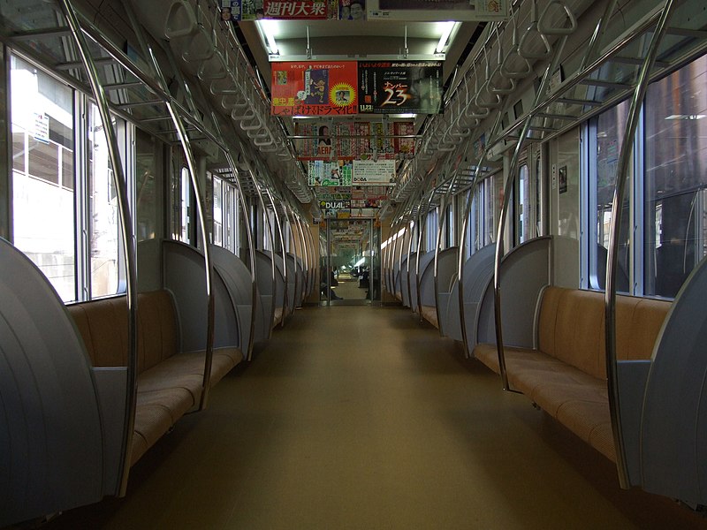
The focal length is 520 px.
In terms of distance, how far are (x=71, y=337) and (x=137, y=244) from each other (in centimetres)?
232

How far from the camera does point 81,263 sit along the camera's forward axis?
11.9 ft

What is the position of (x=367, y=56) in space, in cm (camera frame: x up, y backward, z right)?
(226, -556, 15)

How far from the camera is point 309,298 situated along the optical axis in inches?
554

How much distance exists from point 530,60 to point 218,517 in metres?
3.56

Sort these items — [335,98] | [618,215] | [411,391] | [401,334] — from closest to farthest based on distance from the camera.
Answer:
[618,215]
[411,391]
[335,98]
[401,334]

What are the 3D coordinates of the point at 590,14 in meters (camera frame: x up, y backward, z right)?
(1.87, -3.85, 1.77)

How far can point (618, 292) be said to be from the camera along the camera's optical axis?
12.3ft

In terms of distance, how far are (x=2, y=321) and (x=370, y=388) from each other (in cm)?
322

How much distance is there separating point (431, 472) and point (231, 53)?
3.87 meters

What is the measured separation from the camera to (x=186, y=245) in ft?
14.5

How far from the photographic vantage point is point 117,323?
322cm

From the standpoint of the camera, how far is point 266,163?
7840mm

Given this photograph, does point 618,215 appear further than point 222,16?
No

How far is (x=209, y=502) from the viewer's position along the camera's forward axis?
2387mm

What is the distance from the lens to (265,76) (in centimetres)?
684

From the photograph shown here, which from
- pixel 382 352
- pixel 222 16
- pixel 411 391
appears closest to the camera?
pixel 222 16

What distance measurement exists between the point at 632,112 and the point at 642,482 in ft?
4.57

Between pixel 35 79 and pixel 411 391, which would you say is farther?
pixel 411 391

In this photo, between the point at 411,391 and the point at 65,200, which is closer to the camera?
the point at 65,200

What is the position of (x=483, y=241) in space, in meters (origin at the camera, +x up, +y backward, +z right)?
(0.36, -7.93, 2.01)

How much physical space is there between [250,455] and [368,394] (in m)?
1.55

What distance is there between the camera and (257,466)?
110 inches
